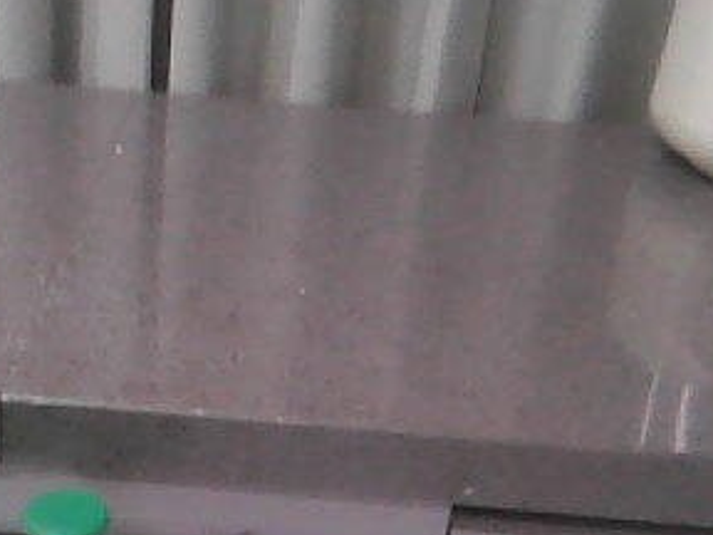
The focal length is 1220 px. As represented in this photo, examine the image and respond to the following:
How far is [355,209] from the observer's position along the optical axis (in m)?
0.881

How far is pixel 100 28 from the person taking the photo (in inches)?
44.98

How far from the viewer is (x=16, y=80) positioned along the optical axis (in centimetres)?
114.0

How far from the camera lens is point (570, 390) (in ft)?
2.121

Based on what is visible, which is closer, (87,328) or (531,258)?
(87,328)

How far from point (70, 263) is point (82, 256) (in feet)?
0.054

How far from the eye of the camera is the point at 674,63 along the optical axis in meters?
1.041

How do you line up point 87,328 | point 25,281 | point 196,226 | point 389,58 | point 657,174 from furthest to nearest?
point 389,58 > point 657,174 > point 196,226 > point 25,281 > point 87,328

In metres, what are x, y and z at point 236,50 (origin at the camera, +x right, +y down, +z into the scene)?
(-0.116, -0.207, 1.179)

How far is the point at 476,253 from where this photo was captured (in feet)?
2.709

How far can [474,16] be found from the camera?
117.9 centimetres

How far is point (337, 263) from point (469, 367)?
15.3 centimetres

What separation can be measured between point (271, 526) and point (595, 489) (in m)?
0.159

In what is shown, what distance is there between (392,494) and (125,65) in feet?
2.240

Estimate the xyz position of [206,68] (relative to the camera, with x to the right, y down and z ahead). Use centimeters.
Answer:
(-14.2, -18.9, 116.5)

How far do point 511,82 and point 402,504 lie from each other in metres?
0.696

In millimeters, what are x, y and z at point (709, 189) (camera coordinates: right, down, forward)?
(273, -59, 1013)

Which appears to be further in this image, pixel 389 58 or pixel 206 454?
pixel 389 58

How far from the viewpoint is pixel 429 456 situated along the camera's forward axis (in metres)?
0.585

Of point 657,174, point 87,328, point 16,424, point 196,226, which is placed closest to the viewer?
point 16,424

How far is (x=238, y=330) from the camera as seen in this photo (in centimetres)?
66.8

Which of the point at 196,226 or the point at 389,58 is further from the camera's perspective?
the point at 389,58

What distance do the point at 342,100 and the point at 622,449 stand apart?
0.670m
